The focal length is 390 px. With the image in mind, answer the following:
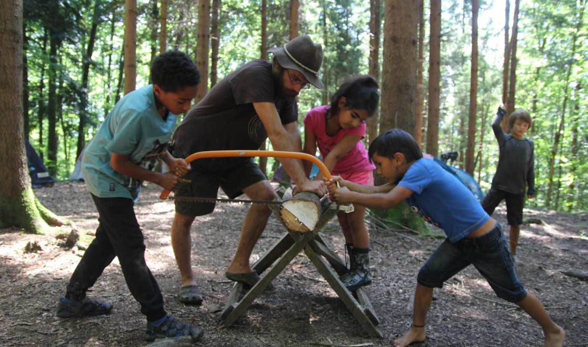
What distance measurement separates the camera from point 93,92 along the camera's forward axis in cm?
2900

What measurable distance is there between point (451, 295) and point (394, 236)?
1.92 m

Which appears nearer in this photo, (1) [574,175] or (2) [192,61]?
(2) [192,61]

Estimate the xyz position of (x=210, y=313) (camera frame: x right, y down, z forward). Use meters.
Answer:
(-0.63, 1.06, 2.97)

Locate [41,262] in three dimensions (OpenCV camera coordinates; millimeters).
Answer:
(-2418, 846, 3734)

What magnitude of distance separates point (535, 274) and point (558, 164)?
2060 cm

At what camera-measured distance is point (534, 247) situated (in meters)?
5.88

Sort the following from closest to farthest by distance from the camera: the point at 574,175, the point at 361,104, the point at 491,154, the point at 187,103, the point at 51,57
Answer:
the point at 187,103 → the point at 361,104 → the point at 51,57 → the point at 574,175 → the point at 491,154

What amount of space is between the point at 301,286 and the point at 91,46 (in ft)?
62.3

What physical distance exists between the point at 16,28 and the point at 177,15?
8860mm

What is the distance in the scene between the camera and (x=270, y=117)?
2619mm

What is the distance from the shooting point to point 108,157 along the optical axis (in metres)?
2.42

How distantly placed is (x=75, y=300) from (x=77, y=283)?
13 cm

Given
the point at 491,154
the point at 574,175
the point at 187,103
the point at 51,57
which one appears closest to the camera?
the point at 187,103

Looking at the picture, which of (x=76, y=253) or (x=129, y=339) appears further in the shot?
(x=76, y=253)

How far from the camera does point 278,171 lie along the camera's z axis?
1152 cm

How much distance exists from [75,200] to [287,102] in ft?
22.5

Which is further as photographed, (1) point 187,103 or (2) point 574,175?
(2) point 574,175

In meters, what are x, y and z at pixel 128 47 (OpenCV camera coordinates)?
(-3.31, -2.52, 7.80)

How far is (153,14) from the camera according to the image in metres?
13.7

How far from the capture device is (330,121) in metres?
3.30

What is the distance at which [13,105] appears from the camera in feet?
14.6

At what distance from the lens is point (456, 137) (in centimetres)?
3094
